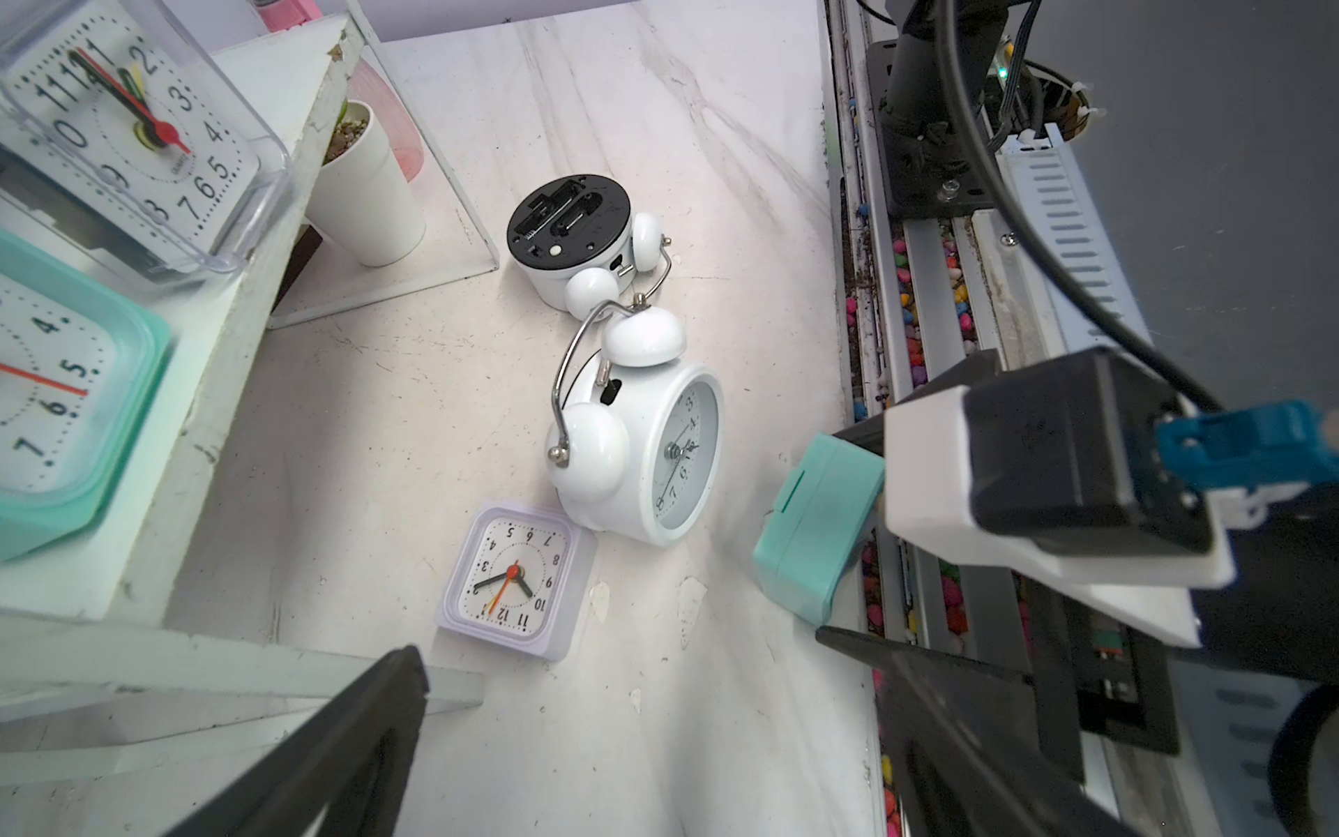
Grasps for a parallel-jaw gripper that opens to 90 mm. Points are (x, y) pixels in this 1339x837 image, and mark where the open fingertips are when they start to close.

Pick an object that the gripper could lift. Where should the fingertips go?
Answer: [[524, 443], [725, 453]]

